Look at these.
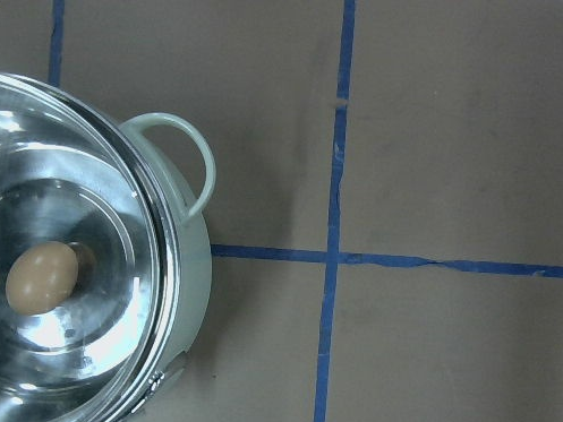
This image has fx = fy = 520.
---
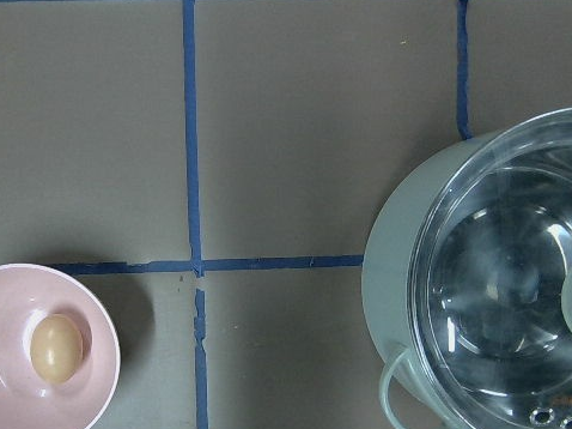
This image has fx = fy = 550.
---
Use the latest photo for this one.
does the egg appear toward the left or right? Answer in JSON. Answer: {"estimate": "left"}
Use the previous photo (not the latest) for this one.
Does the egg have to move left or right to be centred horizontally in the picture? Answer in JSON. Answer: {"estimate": "right"}
